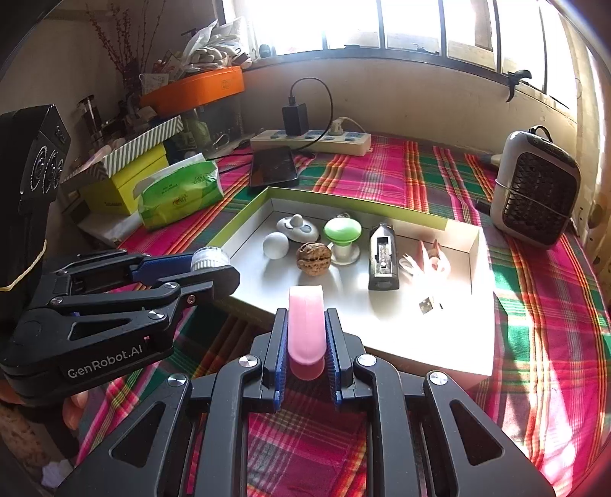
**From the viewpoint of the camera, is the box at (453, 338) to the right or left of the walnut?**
right

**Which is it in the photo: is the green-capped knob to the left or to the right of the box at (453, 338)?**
left

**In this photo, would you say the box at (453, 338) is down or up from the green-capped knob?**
down

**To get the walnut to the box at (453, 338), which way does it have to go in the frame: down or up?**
down

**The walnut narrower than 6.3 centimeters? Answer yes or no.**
yes

